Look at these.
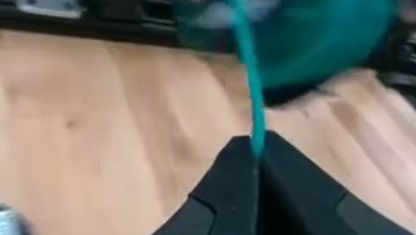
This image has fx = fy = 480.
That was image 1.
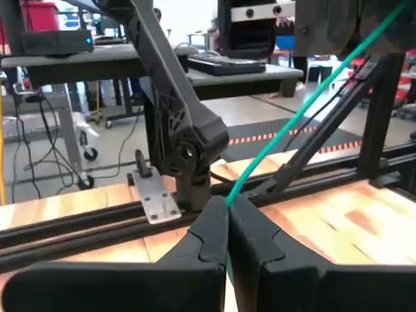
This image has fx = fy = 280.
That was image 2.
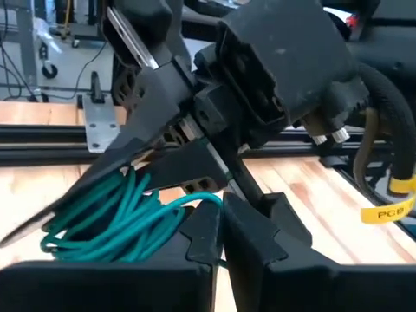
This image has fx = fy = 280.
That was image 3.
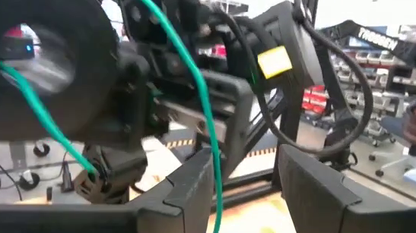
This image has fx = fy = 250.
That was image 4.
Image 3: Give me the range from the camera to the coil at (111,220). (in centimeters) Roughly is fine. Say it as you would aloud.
twelve centimetres

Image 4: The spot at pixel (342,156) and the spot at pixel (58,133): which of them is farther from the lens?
the spot at pixel (342,156)

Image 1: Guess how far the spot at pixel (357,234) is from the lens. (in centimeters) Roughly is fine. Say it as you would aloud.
six centimetres

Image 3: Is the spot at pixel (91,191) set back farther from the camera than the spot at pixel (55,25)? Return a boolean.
false

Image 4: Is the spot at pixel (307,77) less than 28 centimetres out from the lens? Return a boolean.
true

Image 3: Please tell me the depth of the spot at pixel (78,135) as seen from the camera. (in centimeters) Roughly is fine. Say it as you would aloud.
forty-one centimetres

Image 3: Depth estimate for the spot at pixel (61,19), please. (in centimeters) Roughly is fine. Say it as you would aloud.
three hundred fourteen centimetres

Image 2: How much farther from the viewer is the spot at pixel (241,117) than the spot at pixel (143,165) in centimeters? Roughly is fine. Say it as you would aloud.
two hundred ninety-three centimetres

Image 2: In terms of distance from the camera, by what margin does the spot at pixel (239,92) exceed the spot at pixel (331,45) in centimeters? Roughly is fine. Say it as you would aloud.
sixty-four centimetres

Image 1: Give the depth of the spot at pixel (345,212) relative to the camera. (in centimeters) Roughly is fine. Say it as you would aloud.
seven centimetres

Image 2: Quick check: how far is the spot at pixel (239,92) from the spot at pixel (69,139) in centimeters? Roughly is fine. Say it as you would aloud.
one hundred forty-five centimetres

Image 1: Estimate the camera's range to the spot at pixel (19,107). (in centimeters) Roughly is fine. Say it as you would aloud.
thirty-four centimetres

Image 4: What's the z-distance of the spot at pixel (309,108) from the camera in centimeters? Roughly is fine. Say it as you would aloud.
three hundred seventy-two centimetres

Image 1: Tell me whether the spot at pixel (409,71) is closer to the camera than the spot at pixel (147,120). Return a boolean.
false

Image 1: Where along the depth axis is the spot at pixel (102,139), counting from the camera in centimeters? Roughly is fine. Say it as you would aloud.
thirty-four centimetres

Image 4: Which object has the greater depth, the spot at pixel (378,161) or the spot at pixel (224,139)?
the spot at pixel (378,161)

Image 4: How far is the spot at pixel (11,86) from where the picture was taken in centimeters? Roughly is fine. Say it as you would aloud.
eleven centimetres

